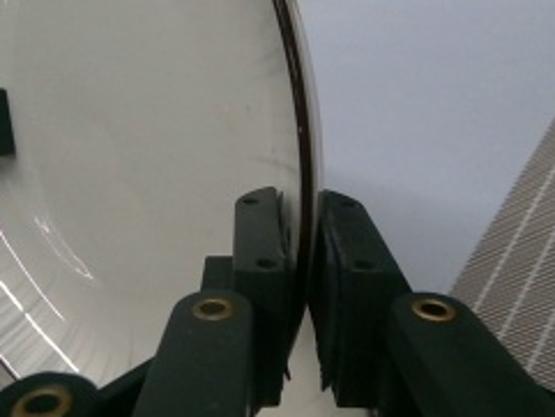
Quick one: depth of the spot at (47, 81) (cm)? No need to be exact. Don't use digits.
Sixteen centimetres
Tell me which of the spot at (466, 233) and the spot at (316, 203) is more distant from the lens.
The spot at (466, 233)
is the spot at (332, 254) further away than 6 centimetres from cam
Yes
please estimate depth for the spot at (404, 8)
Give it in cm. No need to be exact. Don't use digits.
Thirty-nine centimetres
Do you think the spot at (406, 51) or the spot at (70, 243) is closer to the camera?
The spot at (70, 243)
